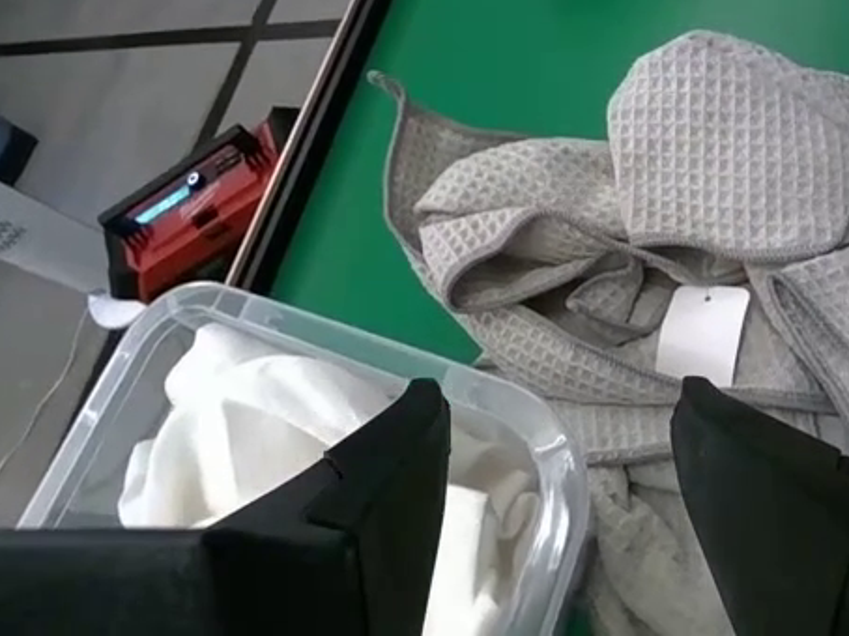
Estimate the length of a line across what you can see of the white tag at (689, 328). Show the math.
Real span ~ 3.5 cm
Edges: (662, 322), (739, 339)
Apparent span = sqrt((739 - 662)**2 + (339 - 322)**2) = 79 px
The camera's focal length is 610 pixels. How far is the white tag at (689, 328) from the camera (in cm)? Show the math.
Depth = focal length * real span / apparent span = 610 * 3.5 / 79 = 27.0 cm
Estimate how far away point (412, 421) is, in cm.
8.7
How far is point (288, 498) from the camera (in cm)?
6.4
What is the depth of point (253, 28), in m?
2.058
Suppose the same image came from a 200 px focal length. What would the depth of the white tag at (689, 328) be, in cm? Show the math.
Depth = focal length * real span / apparent span = 200 * 3.5 / 79 = 8.9 cm
